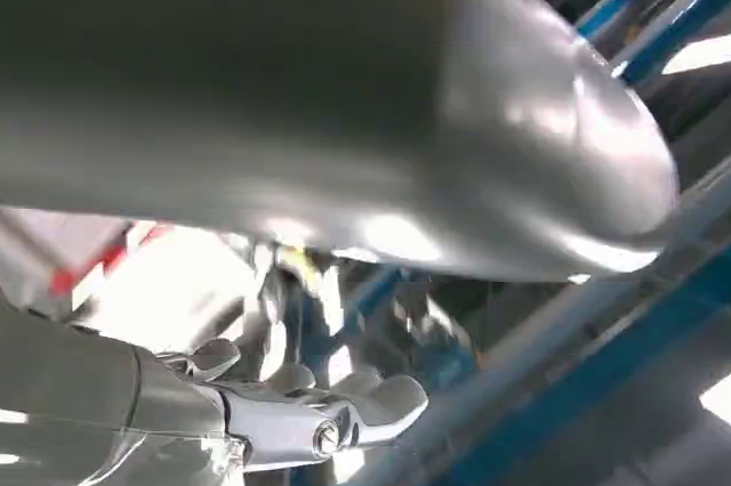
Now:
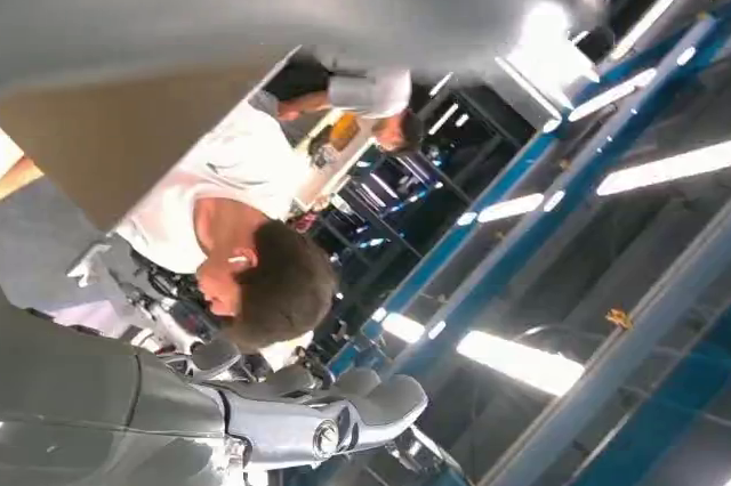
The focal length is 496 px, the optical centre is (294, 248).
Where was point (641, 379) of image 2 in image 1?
[670, 270]
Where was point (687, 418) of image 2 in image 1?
[705, 311]
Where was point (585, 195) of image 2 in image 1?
[649, 70]
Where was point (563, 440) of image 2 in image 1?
[575, 324]
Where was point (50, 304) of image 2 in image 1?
hidden
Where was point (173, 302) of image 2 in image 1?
hidden
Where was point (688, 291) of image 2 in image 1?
out of view
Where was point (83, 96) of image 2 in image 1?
out of view
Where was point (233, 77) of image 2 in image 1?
out of view
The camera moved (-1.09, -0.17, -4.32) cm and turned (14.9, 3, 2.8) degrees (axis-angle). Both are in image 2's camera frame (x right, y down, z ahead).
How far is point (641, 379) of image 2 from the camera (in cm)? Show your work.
Match in image 1: (670, 270)
Lens distortion: small
With the camera's turn undone = (670, 270) rotated by (-14.9, -3, -2.8) degrees = (649, 382)
Shift in x = 649 − 641 = 8 px, too small to triangulate
Depth by eye ≈ 225.2 cm
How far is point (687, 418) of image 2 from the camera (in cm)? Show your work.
Match in image 1: (705, 311)
Lens distortion: small
With the camera's turn undone = (705, 311) rotated by (-14.9, -3, -2.8) degrees = (693, 423)
Shift in x = 693 − 687 = 6 px, too small to triangulate
Depth by eye ≈ 204.9 cm
